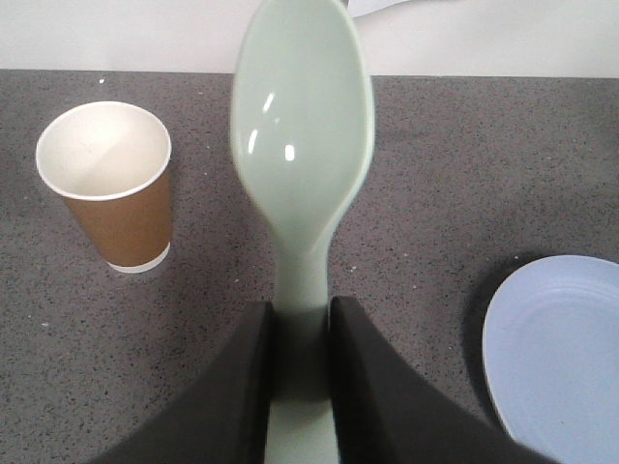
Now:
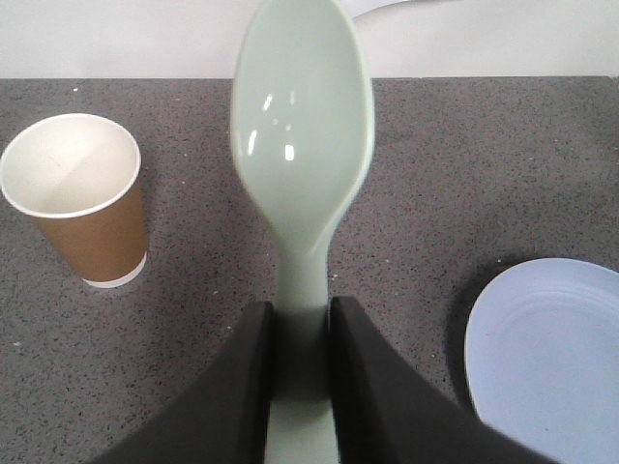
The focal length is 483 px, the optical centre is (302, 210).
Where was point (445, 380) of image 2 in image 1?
[462, 372]
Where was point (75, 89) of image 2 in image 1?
[101, 81]
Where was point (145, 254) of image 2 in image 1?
[169, 242]
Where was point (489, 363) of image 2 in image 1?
[506, 356]
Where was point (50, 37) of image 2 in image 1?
[79, 29]
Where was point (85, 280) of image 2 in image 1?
[111, 265]
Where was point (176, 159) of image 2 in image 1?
[199, 150]
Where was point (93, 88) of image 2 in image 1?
[118, 80]
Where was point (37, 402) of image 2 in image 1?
[64, 381]
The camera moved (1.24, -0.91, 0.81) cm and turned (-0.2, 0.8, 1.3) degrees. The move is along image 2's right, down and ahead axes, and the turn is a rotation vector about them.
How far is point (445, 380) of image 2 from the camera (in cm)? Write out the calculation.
Match in image 1: (462, 372)
Lens distortion: small
With the camera's turn undone = (462, 372) rotated by (0.2, -0.8, -1.3) degrees = (458, 366)
Disparity in y = 366 - 380 = -14 px
Pixels from centre = 366 - 210 = 156 px
Depth = (focal length * move down - pixels from centre * move ahead) / disparity = (483 * (-0.91) - 156 * 0.81) / (-14) = (-439.53 - 126.36) / (-14) = -565.89 / (-14) = 40.4 cm
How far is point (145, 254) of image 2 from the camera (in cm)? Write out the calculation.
Match in image 1: (169, 242)
Lens distortion: small
With the camera's turn undone = (169, 242) rotated by (0.2, -0.8, -1.3) degrees = (162, 244)
Disparity in x = 162 - 145 = 17 px
Pixels from centre = 162 - 302 = -140 px
Depth = (focal length * move right - pixels from centre * move ahead) / disparity = (483 * 1.24 - (-140) * 0.81) / 17 = (598.92 - (-113.4)) / 17 = 712.32 / 17 = 41.9 cm
